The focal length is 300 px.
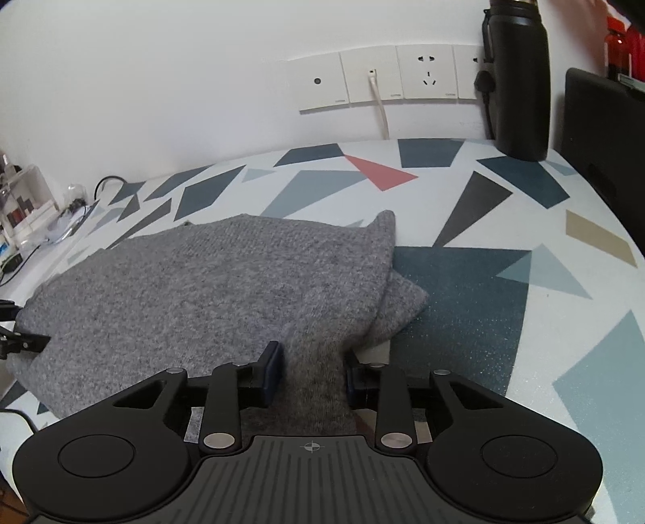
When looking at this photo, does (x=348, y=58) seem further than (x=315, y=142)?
No

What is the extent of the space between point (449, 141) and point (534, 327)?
1.114 feet

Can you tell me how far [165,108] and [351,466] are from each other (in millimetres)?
642

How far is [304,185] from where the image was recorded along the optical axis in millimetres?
358

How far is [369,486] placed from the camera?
4.3cm

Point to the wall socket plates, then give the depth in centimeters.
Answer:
[427, 75], 34.4 centimeters

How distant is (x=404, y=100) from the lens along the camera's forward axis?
38.4cm

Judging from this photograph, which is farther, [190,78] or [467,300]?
[190,78]

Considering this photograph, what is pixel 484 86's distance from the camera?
0.318 metres

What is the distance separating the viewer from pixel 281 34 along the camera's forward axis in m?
0.352

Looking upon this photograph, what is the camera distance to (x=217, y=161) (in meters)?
0.542

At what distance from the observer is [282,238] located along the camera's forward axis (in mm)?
197

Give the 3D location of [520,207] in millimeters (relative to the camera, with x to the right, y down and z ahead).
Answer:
(209, -70, 235)

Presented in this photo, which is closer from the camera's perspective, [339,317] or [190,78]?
[339,317]

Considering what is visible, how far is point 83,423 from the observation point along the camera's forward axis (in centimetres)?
4.9

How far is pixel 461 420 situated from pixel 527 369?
0.114m

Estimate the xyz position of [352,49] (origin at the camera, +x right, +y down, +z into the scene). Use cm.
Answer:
(6.6, -34.1, 34.7)

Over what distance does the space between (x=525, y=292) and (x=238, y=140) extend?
0.512m
